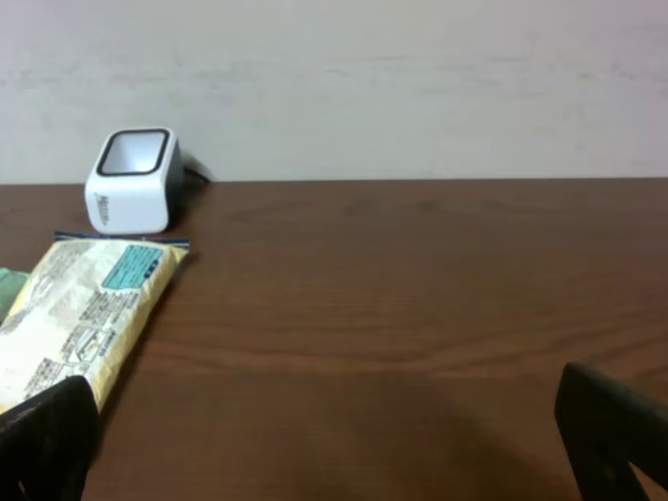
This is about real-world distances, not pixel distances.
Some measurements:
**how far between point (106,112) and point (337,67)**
30.2 centimeters.

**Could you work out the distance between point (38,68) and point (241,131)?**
26.0 centimeters.

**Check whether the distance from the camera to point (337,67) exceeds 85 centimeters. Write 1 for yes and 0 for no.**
0

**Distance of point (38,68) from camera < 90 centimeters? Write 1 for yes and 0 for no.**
1

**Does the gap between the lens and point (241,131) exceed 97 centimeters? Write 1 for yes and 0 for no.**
0

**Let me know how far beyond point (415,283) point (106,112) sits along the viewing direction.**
16.0 centimeters.

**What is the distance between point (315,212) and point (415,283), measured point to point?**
17.3 centimeters.

